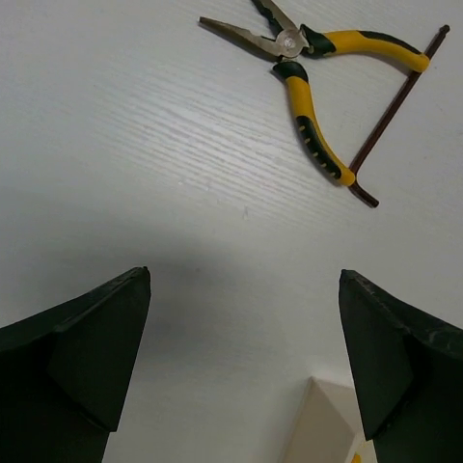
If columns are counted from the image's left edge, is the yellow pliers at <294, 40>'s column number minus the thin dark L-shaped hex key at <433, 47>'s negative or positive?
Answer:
Negative
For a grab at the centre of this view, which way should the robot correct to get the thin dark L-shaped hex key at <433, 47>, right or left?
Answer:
Right
